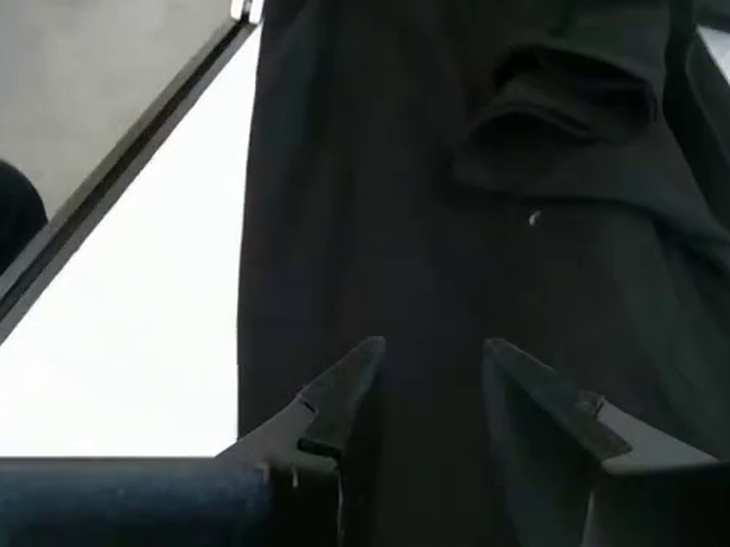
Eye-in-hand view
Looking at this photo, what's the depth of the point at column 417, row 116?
Roughly 250 mm.
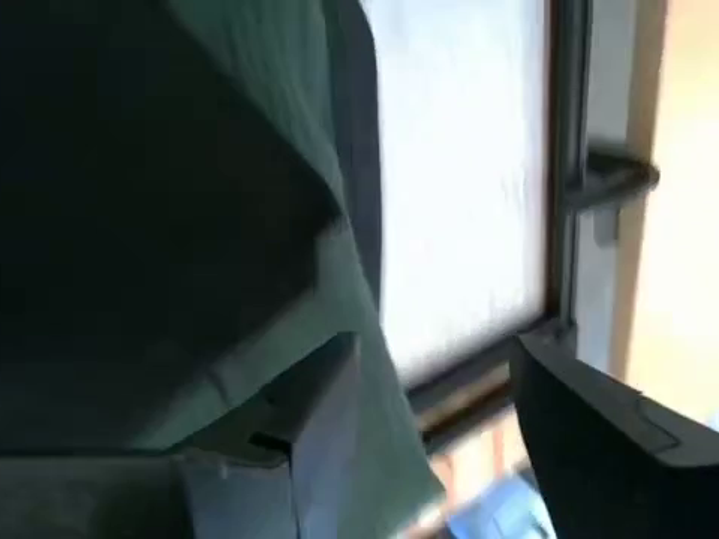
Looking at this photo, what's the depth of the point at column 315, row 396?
Roughly 73 mm.
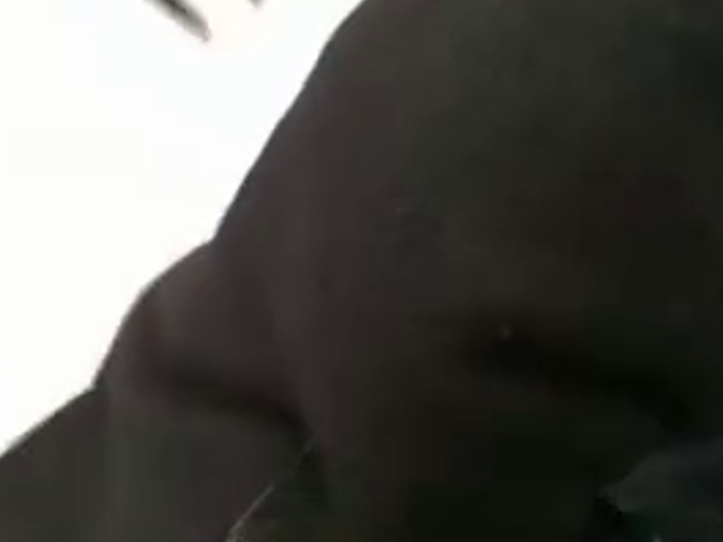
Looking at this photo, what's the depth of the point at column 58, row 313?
Roughly 455 mm.
